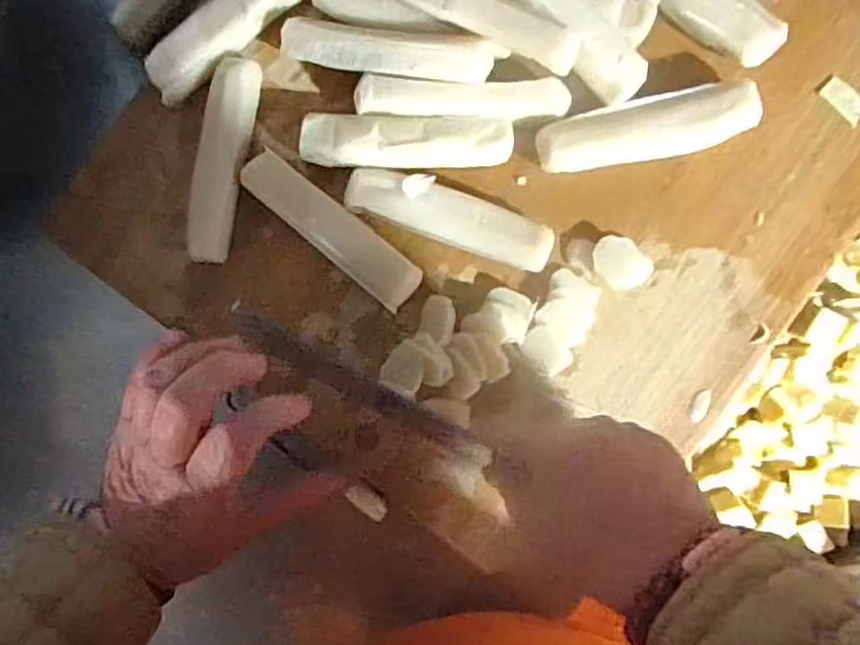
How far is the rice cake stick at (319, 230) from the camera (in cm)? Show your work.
Opposite edges: (248, 160), (411, 296)
Actual span ≈ 13.5 cm
Apparent span = √((411 - 248)² + (296 - 160)²) = 212 px
Focal length ≈ 690 px
Depth = focal length × actual span / apparent span = 690 × 13.5 / 212 = 43.9 cm
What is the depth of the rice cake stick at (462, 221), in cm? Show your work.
Opposite edges: (348, 181), (551, 253)
Actual span ≈ 13.5 cm
Apparent span = √((551 - 348)² + (253 - 181)²) = 215 px
Depth = focal length × actual span / apparent span = 690 × 13.5 / 215 = 43.3 cm
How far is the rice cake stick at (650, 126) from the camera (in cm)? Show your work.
Opposite edges: (536, 153), (762, 104)
Actual span ≈ 14.2 cm
Apparent span = √((762 - 536)² + (153 - 104)²) = 231 px
Depth = focal length × actual span / apparent span = 690 × 14.2 / 231 = 42.4 cm
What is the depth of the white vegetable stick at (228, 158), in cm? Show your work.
Opposite edges: (241, 58), (200, 261)
Actual span ≈ 13.6 cm
Apparent span = √((241 - 200)² + (261 - 58)²) = 207 px
Depth = focal length × actual span / apparent span = 690 × 13.6 / 207 = 45.3 cm
